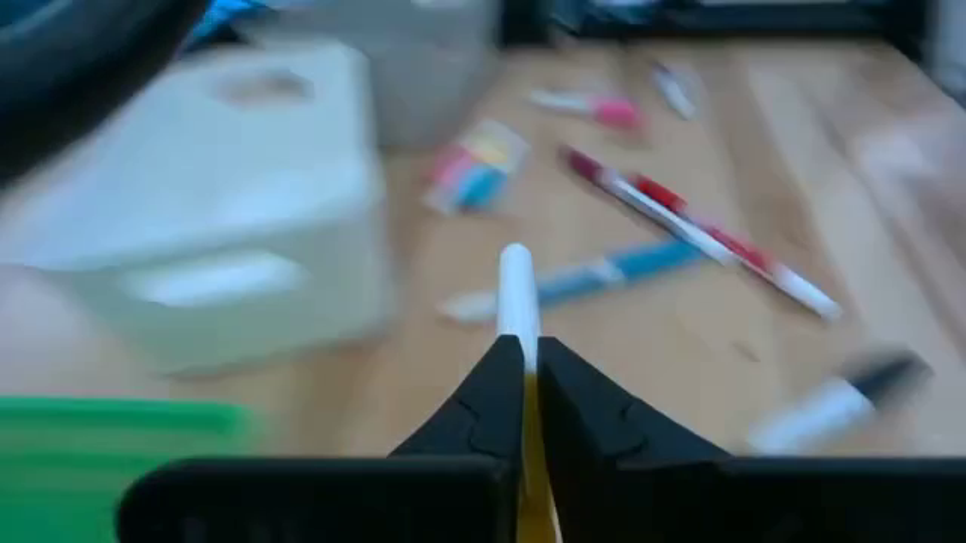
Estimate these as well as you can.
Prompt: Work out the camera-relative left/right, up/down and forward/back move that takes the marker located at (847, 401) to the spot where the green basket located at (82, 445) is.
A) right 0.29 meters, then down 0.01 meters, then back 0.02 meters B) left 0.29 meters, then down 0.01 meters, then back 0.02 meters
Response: B)

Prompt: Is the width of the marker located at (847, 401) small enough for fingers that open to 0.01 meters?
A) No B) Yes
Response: A)

